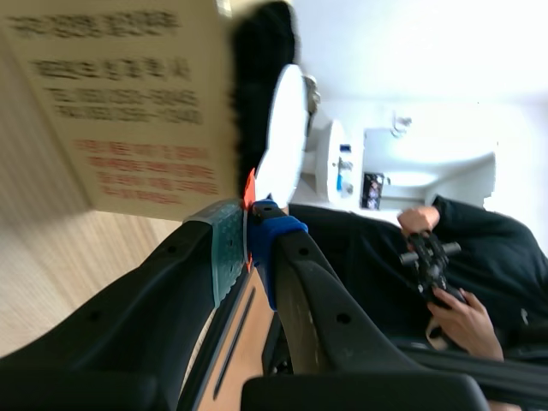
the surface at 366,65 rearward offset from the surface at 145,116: 184 cm
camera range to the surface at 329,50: 189 cm
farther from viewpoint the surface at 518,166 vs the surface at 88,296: the surface at 518,166
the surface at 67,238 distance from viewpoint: 19 cm
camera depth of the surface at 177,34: 12 cm
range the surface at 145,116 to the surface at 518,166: 269 cm
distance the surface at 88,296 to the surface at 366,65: 209 cm
